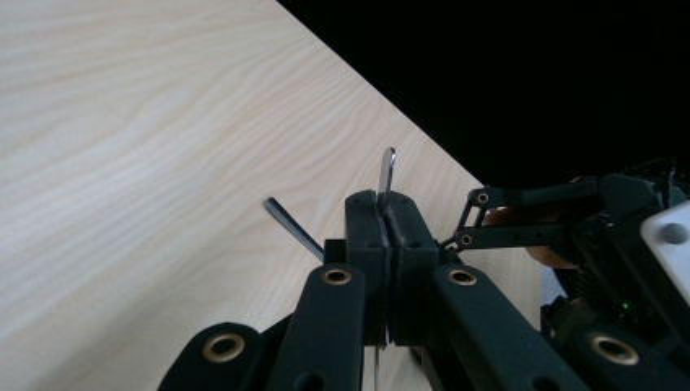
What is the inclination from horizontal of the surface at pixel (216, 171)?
Approx. 0 degrees
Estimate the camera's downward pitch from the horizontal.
Approx. 41 degrees
